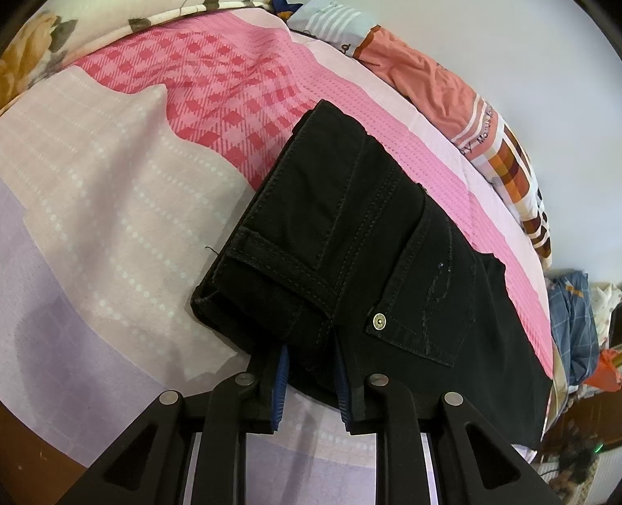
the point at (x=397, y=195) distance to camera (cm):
15.0
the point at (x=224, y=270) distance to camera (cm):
9.1
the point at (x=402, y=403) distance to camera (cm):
6.3
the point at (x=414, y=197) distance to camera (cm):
15.9
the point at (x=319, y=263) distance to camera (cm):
11.2
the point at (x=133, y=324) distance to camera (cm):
9.6
